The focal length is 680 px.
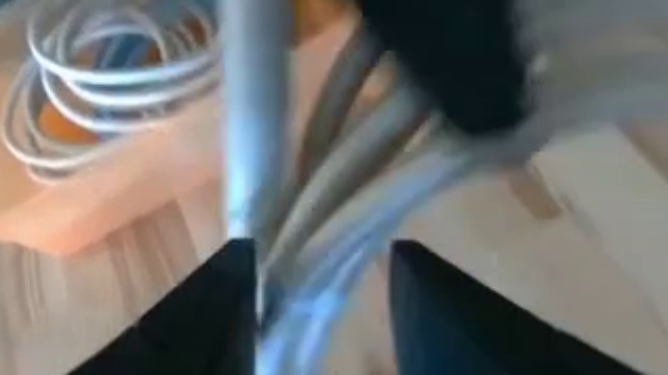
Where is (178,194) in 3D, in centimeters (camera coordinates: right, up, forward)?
(-9.7, -0.4, 41.5)

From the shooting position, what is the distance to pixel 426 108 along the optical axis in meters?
0.108

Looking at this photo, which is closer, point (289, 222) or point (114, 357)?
point (114, 357)

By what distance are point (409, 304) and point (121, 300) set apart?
1.104 feet

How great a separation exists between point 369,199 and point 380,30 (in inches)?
1.12

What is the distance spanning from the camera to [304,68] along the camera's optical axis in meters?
0.367

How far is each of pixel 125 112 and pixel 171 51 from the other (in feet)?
0.206

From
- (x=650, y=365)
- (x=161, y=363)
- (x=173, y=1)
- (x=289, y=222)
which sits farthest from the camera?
(x=173, y=1)

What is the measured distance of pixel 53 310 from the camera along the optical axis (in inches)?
16.16

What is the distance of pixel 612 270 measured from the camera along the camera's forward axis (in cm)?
31.4

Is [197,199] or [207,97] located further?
[197,199]

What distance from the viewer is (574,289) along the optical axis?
1.035 feet

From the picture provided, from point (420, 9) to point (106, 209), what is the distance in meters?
0.336

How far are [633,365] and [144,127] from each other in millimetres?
258

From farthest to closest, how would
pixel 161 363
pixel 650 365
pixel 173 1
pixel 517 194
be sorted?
pixel 173 1 > pixel 517 194 > pixel 650 365 > pixel 161 363

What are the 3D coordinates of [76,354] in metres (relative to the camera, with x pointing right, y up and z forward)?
(-0.151, -0.098, 0.389)

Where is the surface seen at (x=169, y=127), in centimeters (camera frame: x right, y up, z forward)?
(-8.9, 3.3, 36.1)

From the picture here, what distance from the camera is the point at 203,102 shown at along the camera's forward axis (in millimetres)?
358

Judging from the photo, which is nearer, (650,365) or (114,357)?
(114,357)

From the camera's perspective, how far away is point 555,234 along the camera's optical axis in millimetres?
330

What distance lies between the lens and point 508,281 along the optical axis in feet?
1.074

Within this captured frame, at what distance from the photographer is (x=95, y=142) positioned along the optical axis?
382 millimetres

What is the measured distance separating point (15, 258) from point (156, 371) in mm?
429
